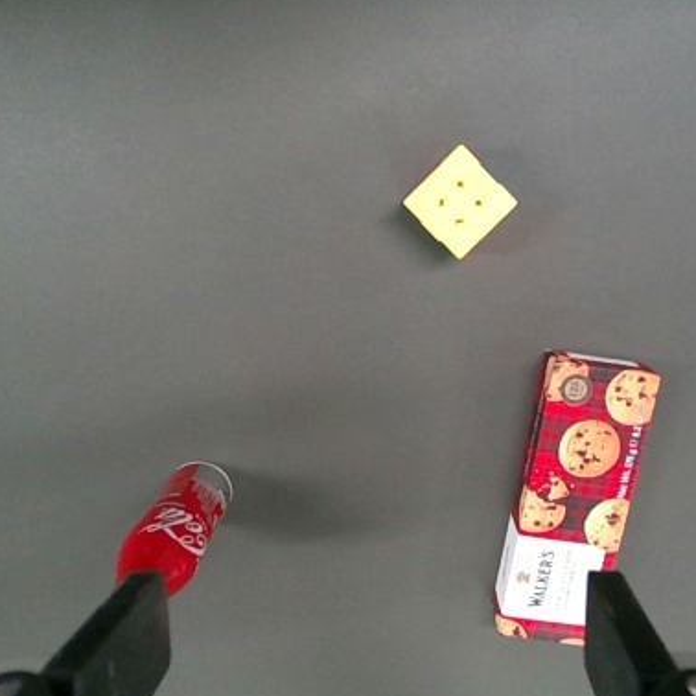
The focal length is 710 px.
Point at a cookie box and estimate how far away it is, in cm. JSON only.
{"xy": [595, 404], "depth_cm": 54.1}
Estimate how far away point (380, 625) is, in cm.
62.3
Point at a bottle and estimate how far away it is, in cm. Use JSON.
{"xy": [170, 538], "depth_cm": 47.4}
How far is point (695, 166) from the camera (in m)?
0.542
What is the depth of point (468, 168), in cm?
48.2
